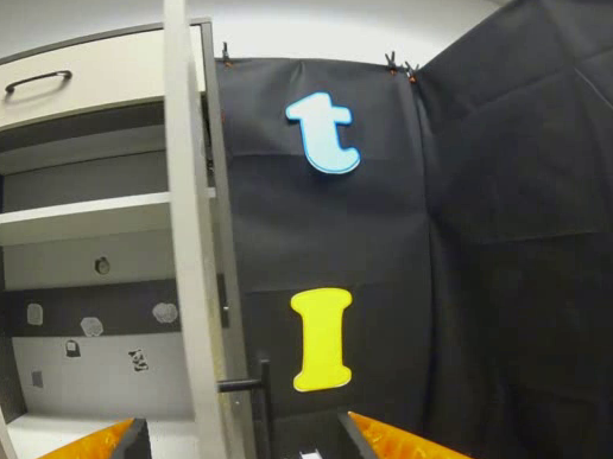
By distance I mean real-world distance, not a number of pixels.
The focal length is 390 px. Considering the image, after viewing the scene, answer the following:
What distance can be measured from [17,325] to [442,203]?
117.6cm

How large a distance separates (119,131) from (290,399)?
851mm

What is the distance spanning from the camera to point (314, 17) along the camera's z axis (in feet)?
4.157

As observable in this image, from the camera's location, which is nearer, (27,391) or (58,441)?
(58,441)

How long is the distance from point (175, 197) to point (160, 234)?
0.596 metres

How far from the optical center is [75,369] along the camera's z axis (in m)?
0.669

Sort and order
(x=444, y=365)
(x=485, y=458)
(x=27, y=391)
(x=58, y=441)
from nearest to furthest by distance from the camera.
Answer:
(x=58, y=441) < (x=27, y=391) < (x=485, y=458) < (x=444, y=365)

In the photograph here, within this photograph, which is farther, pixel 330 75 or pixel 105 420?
pixel 330 75

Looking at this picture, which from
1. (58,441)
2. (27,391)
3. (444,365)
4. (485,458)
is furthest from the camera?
(444,365)

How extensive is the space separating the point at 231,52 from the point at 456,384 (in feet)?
4.459

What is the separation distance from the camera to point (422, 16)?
1.435m

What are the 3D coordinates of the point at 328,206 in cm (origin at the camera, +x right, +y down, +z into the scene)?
(6.2, -7.0, 103.9)

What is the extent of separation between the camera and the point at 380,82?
1.195 m

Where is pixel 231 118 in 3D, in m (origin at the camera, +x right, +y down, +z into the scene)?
(-0.198, -0.354, 1.003)

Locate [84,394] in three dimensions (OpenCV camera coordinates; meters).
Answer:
(-0.476, 0.417, 0.664)

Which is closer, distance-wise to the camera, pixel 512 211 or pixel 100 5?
pixel 512 211

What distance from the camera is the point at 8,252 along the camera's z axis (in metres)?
0.663

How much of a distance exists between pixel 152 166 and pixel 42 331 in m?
0.491

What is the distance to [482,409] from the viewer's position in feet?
2.758

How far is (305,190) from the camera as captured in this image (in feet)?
3.373

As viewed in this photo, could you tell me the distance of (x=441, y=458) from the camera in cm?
9.6

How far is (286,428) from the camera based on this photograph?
925 millimetres

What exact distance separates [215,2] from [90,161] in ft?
3.221
